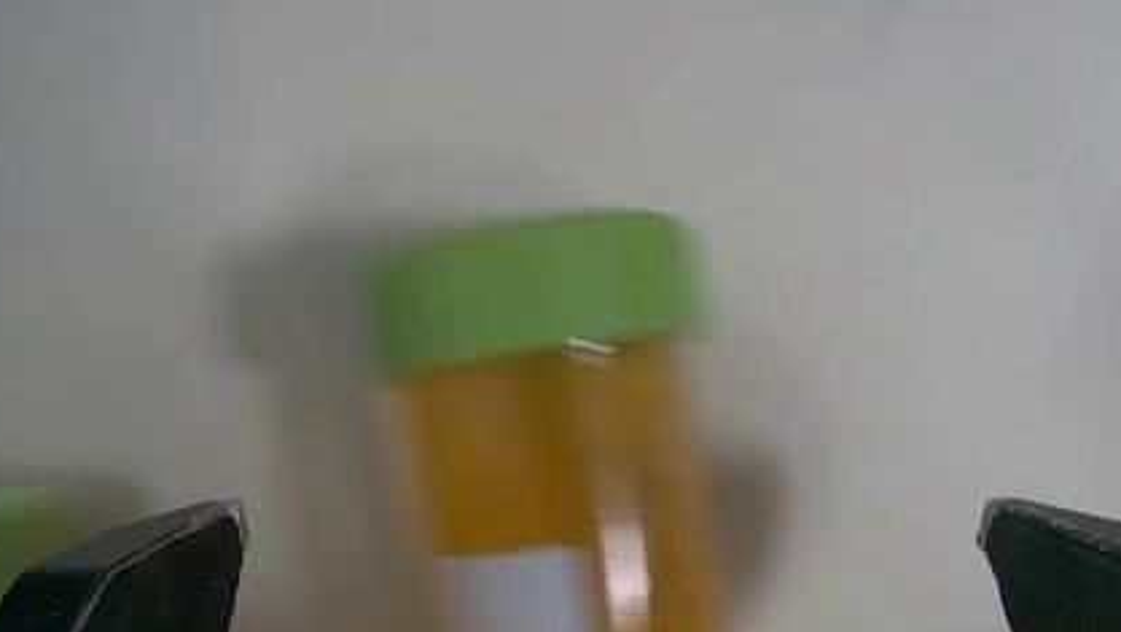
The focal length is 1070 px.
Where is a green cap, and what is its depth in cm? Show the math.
Location: (504, 289)
Edges: (378, 308), (698, 262)
Apparent size = √((698 - 378)² + (308 - 262)²) = 323 px
Physical size ≈ 3.2 cm
Distance from the camera = focal length × physical size / apparent size = 1070 × 3.2 / 323 = 10.6 cm
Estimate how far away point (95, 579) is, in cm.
7.2
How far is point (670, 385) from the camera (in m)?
0.106
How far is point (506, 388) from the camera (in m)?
0.101
